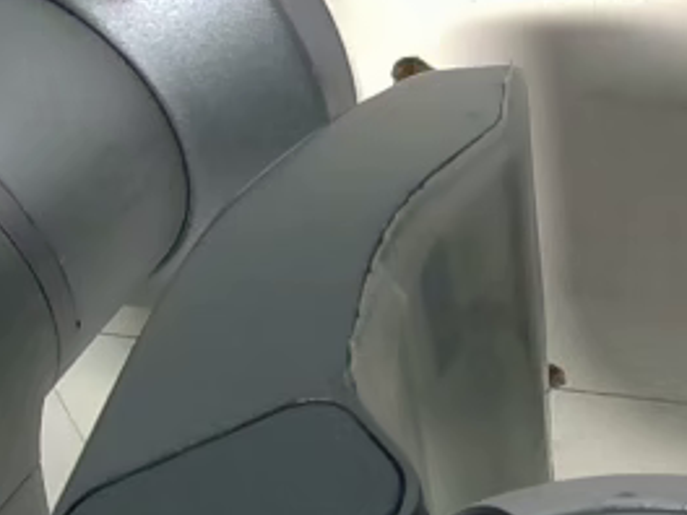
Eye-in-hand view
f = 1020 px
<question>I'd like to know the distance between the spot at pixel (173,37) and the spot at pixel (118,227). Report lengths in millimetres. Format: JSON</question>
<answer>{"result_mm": 31}</answer>
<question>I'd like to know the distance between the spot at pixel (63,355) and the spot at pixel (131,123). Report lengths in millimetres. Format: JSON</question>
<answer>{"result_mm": 36}</answer>
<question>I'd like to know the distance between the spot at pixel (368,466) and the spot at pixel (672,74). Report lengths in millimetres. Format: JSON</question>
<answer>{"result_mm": 102}</answer>
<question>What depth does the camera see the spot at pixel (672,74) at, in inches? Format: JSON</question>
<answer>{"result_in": 6.0}</answer>
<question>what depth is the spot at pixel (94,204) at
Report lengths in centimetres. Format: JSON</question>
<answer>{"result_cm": 15.8}</answer>
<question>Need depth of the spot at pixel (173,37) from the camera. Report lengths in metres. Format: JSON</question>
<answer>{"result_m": 0.164}</answer>
